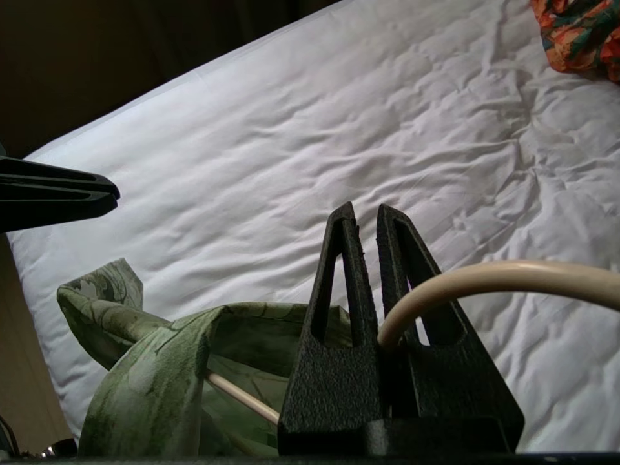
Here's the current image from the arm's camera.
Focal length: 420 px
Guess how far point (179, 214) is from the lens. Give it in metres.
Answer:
0.622 m
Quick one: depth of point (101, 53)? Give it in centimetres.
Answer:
152.4 cm
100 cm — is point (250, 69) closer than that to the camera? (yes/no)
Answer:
Yes
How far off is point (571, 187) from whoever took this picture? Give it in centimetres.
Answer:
60.2 cm
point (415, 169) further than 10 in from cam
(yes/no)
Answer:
Yes
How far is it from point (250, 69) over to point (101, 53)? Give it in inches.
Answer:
41.8 in
